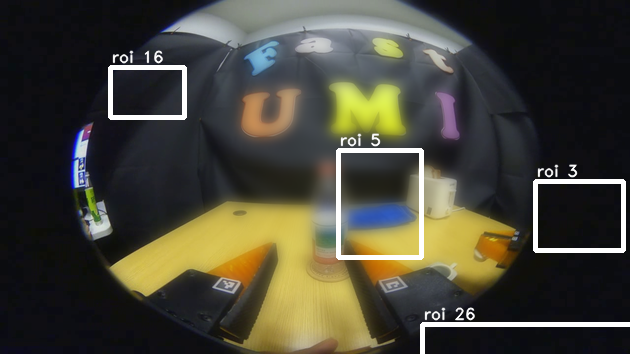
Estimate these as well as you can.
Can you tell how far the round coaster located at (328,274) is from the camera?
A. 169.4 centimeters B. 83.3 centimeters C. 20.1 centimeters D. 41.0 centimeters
C. 20.1 centimeters
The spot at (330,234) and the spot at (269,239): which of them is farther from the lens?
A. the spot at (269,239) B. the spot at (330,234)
A. the spot at (269,239)
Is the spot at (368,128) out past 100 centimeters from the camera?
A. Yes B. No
B. No
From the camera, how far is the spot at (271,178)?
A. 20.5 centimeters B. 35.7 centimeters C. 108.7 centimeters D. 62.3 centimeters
D. 62.3 centimeters
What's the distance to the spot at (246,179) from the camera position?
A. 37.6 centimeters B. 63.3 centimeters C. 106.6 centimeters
B. 63.3 centimeters
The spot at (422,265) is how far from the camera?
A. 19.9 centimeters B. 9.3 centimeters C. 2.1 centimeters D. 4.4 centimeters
A. 19.9 centimeters
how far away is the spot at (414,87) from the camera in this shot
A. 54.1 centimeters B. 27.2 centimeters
A. 54.1 centimeters
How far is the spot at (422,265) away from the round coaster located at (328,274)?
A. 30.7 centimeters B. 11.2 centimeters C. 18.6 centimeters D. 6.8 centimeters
C. 18.6 centimeters
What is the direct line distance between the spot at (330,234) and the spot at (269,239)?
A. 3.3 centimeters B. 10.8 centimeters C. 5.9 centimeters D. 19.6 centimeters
D. 19.6 centimeters
